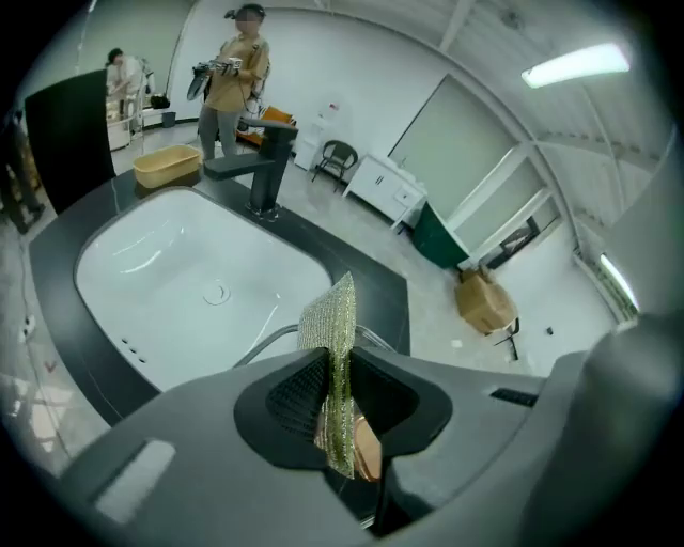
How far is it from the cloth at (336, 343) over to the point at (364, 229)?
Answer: 2.18m
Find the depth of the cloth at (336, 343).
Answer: 0.11m
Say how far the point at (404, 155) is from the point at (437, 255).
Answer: 1.82m
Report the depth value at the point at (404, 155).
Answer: 2.32m
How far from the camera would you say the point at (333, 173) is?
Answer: 2.73m
